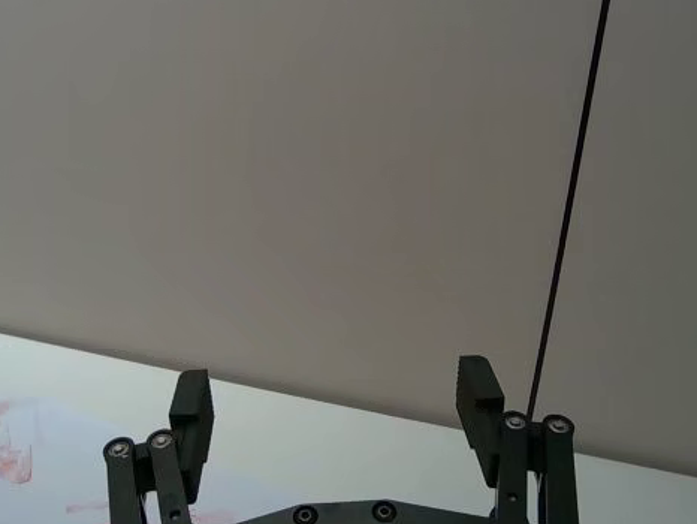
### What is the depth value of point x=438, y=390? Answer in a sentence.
The photo places point x=438, y=390 at a depth of 0.453 metres.

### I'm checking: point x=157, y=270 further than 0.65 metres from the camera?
No

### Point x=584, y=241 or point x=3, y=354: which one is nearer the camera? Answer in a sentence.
In this photo, of point x=584, y=241 and point x=3, y=354, the one closer to the camera is point x=584, y=241.

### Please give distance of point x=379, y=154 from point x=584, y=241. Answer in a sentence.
In the real scene, point x=379, y=154 and point x=584, y=241 are separated by 0.139 metres, point to point.

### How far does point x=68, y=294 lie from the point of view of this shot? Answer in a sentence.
The camera sees point x=68, y=294 at a depth of 0.517 metres.

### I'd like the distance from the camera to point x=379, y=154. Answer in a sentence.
The scene depth at point x=379, y=154 is 0.384 metres.

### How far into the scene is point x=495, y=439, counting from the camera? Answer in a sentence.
The scene depth at point x=495, y=439 is 0.148 metres.

